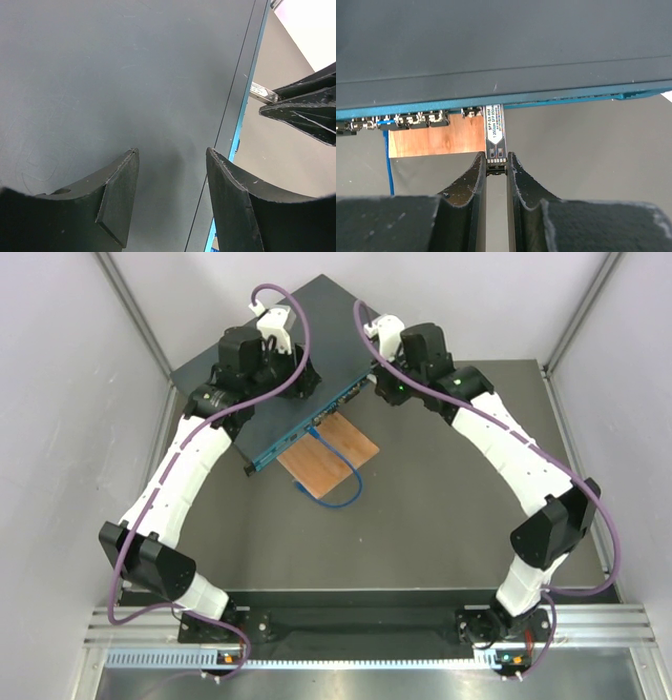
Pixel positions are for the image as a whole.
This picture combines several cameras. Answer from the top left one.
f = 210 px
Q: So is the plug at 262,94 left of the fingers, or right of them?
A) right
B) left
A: A
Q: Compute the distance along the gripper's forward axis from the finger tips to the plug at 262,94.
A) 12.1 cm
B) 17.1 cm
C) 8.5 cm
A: C
